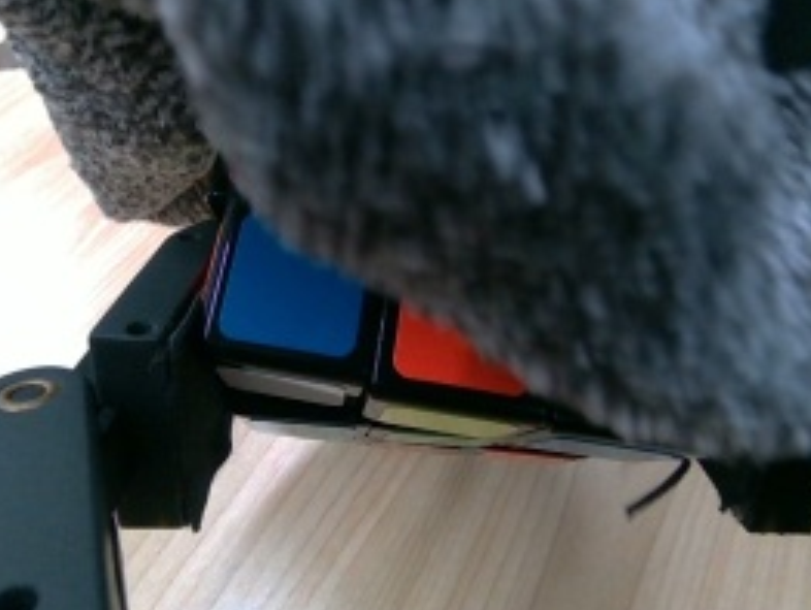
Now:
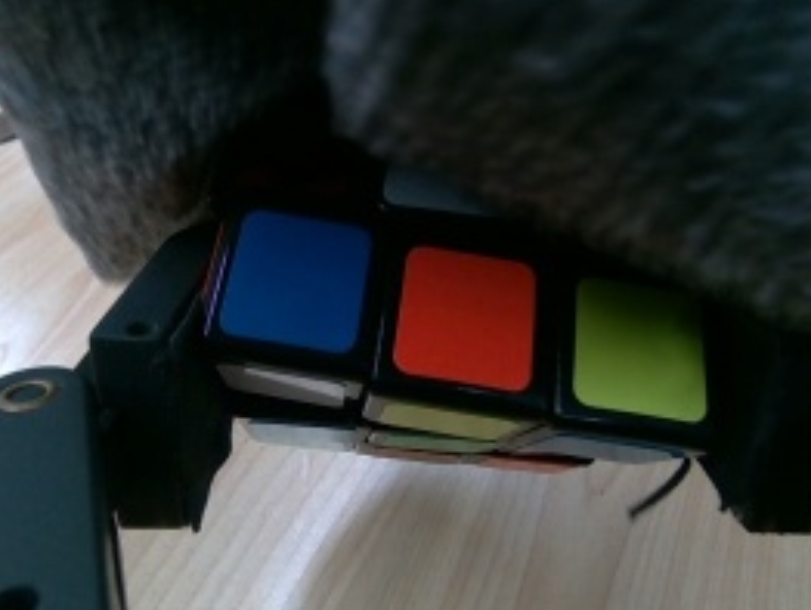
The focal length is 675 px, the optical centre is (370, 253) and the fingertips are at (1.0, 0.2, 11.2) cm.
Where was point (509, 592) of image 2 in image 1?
[535, 560]
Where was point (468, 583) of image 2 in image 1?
[491, 551]
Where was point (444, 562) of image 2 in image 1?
[465, 527]
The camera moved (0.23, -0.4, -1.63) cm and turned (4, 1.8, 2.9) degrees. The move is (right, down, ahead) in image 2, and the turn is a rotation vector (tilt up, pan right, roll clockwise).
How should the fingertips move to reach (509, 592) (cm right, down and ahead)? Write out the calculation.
In image 1: (535, 560)
Lens distortion: small
With the camera's turn undone = (535, 560) rotated by (-4, -1.8, -2.9) degrees = (535, 608)
Shift in x = 535 - 509 = 26 px
Pixels from centre = 535 - 370 = 165 px
Depth = (focal length * move right - pixels from centre * move ahead) / shift = (675 * 0.23 - 165 * (-1.63)) / 26 = (155.25 - (-268.95)) / 26 = 424.2 / 26 = 16.3 cm
Right of the camera = (x - centre x) * depth / focal length = (509 - 370) * 16.3 / 675 = 3.4 cm
Down from the camera = (y - centre y) * depth / focal length = (592 - 253) * 16.3 / 675 = 8.2 cm
From the fingertips = (right, down, depth) - fingertips = (3.4, 8.2, 16.3) - (1.0, 0.2, 11.2) = (2.4, 8.0, 5.1) cm
Between the fingers? no
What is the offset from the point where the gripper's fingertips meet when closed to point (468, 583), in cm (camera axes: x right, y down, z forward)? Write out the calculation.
In image 1: (491, 551)
Lens distortion: small
With the camera's turn undone = (491, 551) rotated by (-4, -1.8, -2.9) degrees = (489, 601)
Shift in x = 489 - 468 = 21 px
Pixels from centre = 489 - 370 = 119 px
Depth = (focal length * move right - pixels from centre * move ahead) / shift = (675 * 0.23 - 119 * (-1.63)) / 21 = (155.25 - (-193.97)) / 21 = 349.22 / 21 = 16.6 cm
Right of the camera = (x - centre x) * depth / focal length = (468 - 370) * 16.6 / 675 = 2.4 cm
Down from the camera = (y - centre y) * depth / focal length = (583 - 253) * 16.6 / 675 = 8.1 cm
From the fingertips = (right, down, depth) - fingertips = (2.4, 8.1, 16.6) - (1.0, 0.2, 11.2) = (1.4, 7.9, 5.4) cm
Between the fingers? no
